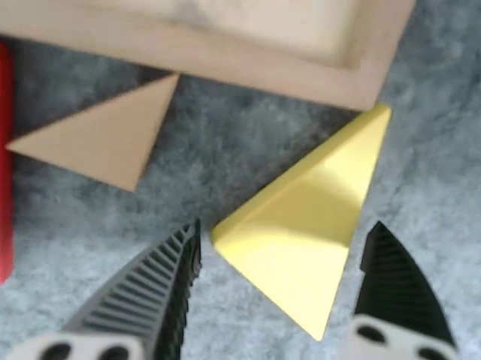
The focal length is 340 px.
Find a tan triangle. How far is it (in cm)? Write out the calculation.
Location: (98, 138)
Endpoints: (91, 107), (127, 190)
Span in the image = √((127 - 91)² + (190 - 107)²) = 90 px
True span ≈ 2.6 cm
Depth = focal length · true span / span in the image = 340 · 2.6 / 90 = 9.8 cm
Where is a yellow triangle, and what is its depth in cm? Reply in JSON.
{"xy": [301, 224], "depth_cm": 12.4}
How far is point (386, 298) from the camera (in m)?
0.09
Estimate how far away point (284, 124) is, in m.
0.11
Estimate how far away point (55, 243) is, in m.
0.12
